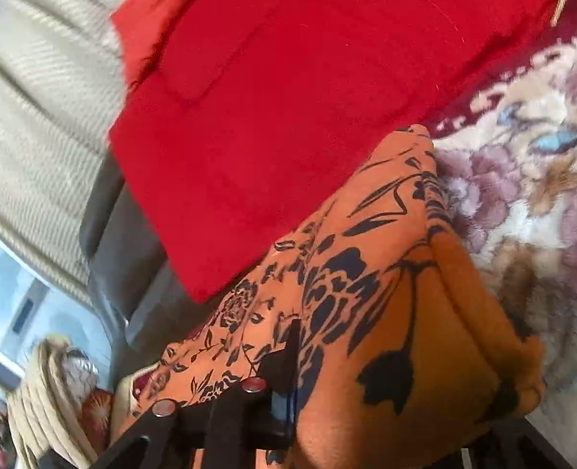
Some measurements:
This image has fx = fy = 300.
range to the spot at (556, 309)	9 centimetres
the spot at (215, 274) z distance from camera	54 centimetres
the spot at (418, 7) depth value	30 centimetres
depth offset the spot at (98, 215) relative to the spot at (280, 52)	34 centimetres
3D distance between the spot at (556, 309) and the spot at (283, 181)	40 centimetres
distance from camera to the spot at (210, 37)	47 centimetres
